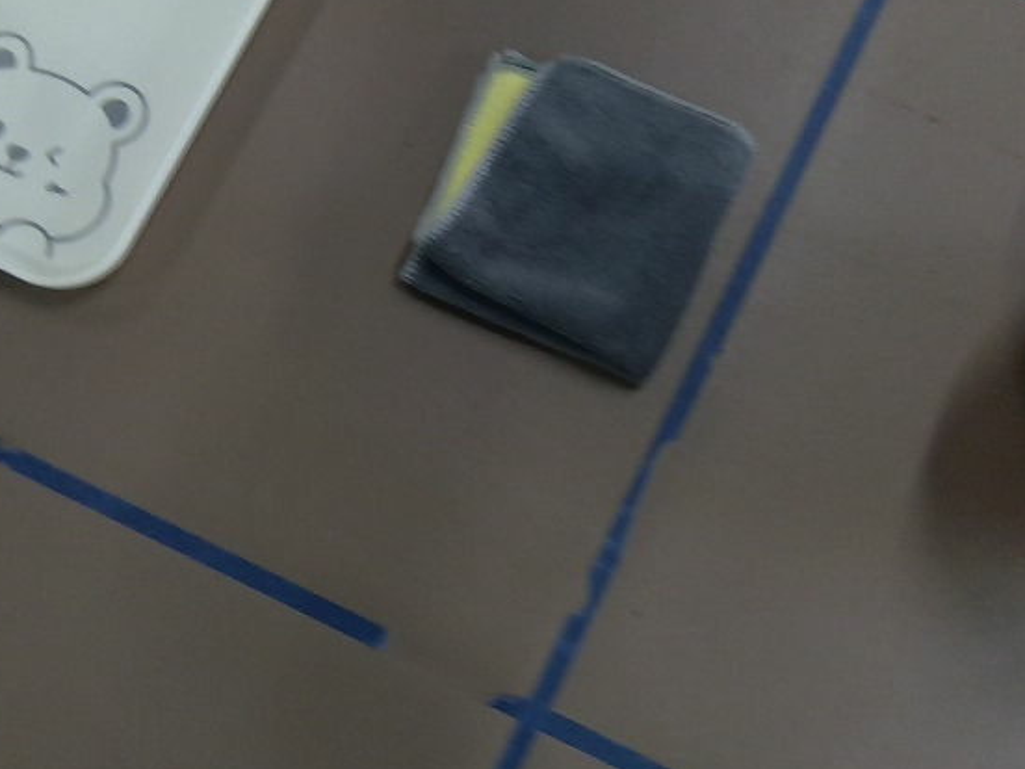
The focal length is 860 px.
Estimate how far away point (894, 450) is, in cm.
37.9
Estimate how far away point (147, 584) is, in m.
0.37
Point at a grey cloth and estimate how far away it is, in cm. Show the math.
Position in the image: (572, 246)
Opposite edges: (521, 335), (633, 82)
Size in the image = sqrt((633 - 521)^2 + (335 - 82)^2) = 277 px
Physical size: about 12.9 cm
Distance = focal length * physical size / size in the image = 860 * 12.9 / 277 = 40.1 cm
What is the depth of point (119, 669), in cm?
36.4
